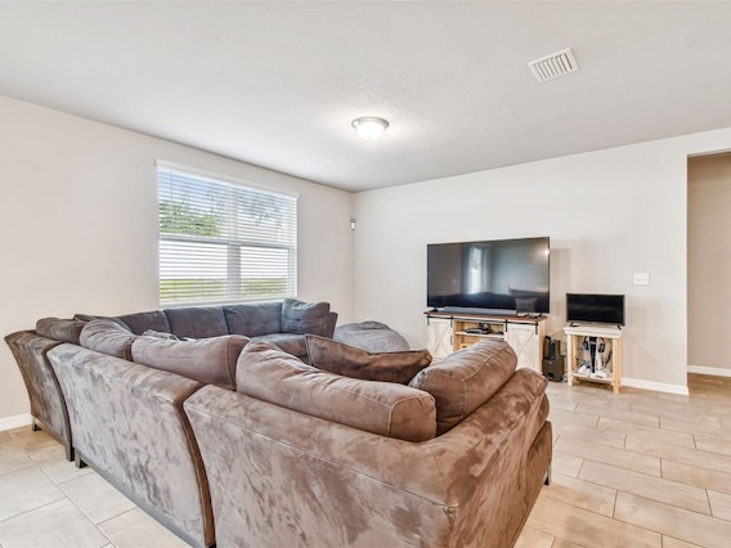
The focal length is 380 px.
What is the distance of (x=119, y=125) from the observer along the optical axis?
3554 mm

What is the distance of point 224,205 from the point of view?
14.8 feet

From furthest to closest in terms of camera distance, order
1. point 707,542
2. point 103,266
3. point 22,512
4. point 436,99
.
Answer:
1. point 103,266
2. point 436,99
3. point 22,512
4. point 707,542

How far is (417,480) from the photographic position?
0.89m

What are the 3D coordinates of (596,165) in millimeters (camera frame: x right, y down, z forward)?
(2567, -1207, 4064)

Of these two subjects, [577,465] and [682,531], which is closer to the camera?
[682,531]

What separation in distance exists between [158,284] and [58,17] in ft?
7.97

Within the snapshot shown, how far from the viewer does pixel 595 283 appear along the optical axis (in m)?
4.08

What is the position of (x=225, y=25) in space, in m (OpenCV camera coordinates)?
(-0.77, -1.37, 2.10)

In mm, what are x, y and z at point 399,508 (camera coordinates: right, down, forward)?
(85, 578, 921)

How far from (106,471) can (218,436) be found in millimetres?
1325

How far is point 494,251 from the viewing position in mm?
4519

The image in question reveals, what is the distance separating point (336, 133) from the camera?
3.60 meters

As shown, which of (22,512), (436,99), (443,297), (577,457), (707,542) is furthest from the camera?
(443,297)

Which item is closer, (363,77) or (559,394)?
(363,77)

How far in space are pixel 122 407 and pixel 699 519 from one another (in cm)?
283

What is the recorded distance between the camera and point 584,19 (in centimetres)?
198

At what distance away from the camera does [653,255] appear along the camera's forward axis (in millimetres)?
3748

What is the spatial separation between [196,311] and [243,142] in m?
1.82

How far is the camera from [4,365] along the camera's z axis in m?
3.06

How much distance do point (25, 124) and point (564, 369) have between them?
5.52 meters

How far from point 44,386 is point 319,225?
3.74 meters

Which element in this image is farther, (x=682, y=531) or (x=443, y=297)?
(x=443, y=297)
